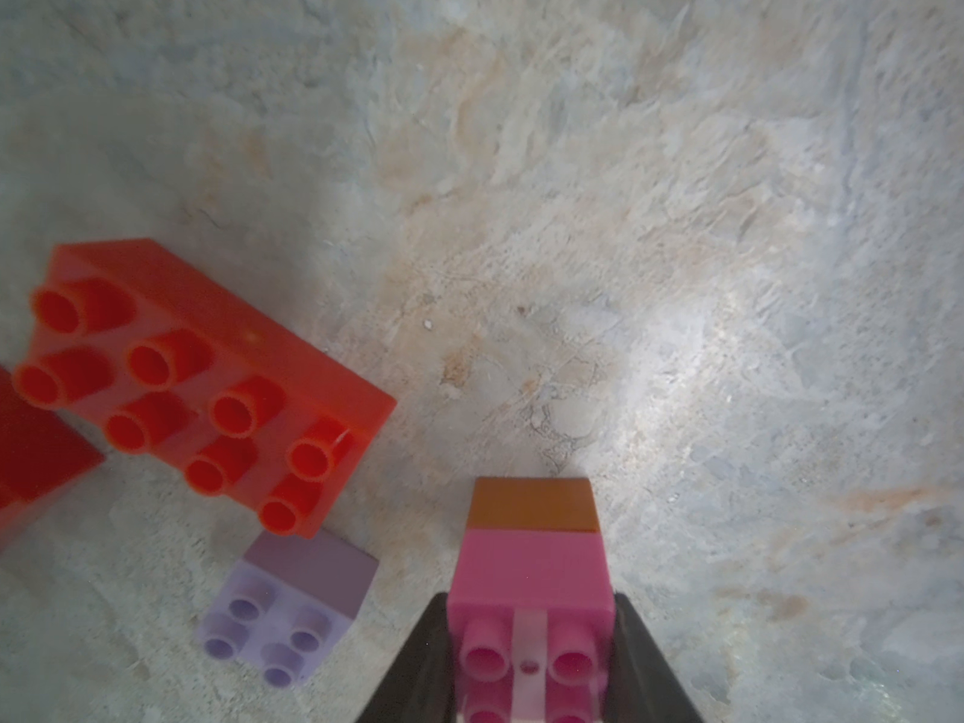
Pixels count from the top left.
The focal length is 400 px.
Find the true width of the lilac brick @ (x=287, y=604). (in centimetres) A rough figure will do.
Approximately 3 cm.
